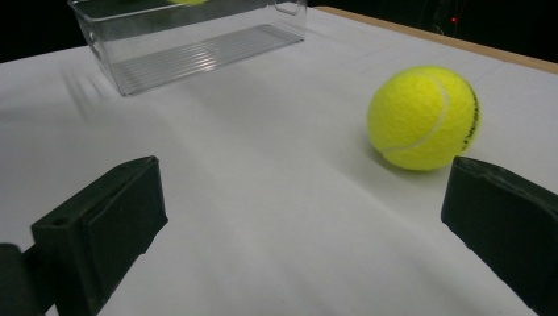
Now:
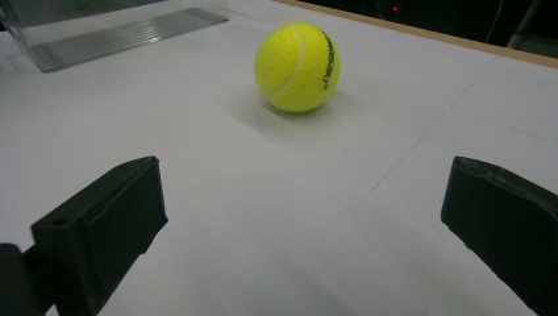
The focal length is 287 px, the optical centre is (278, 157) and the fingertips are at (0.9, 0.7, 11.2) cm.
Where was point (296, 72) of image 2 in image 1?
[434, 131]
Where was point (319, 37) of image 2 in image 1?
[464, 89]
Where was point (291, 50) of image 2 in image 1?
[431, 105]
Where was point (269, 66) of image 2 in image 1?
[397, 120]
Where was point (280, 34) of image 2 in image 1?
[415, 83]
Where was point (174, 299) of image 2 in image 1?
out of view
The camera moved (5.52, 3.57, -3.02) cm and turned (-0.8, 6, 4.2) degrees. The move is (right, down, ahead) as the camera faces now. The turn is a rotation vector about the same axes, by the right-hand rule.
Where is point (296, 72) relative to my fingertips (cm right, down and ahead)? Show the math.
In image 1: (434, 131)
Lens distortion: small
Corrected for the turn = (434, 131) rotated by (0.8, -6, -4.2) degrees = (395, 119)
Parallax in x = 395 − 296 = 99 px
Pixels from centre = 395 − 278 = 117 px
Depth = (focal length × move right − pixels from centre × move ahead) / parallax = (287 × 5.52 − 117 × (-3.02)) / 99 = (1584.24 − (-353.34)) / 99 = 1937.58 / 99 = 19.6 cm
Right of the camera = (x − centre x) × depth / focal length = (296 − 278) × 19.6 / 287 = 1.2 cm
Down from the camera = (y − centre y) × depth / focal length = (72 − 157) × 19.6 / 287 = -5.8 cm
Offset = (right, down, depth) − fingertips = (1.2, -5.8, 19.6) − (0.9, 0.7, 11.2) = (0.3, -6.5, 8.4) cm
Between the fingers? no
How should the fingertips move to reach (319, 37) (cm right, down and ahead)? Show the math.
In image 1: (464, 89)
Lens distortion: small
Corrected for the turn = (464, 89) rotated by (0.8, -6, -4.2) degrees = (419, 77)
Parallax in x = 419 − 319 = 100 px
Pixels from centre = 419 − 278 = 141 px
Depth = (focal length × move right − pixels from centre × move ahead) / parallax = (287 × 5.52 − 141 × (-3.02)) / 100 = (1584.24 − (-425.82)) / 100 = 2010.06 / 100 = 20.1 cm
Right of the camera = (x − centre x) × depth / focal length = (319 − 278) × 20.1 / 287 = 2.9 cm
Down from the camera = (y − centre y) × depth / focal length = (37 − 157) × 20.1 / 287 = -8.4 cm
Offset = (right, down, depth) − fingertips = (2.9, -8.4, 20.1) − (0.9, 0.7, 11.2) = (2.0, -9.1, 8.9) cm
Between the fingers? no
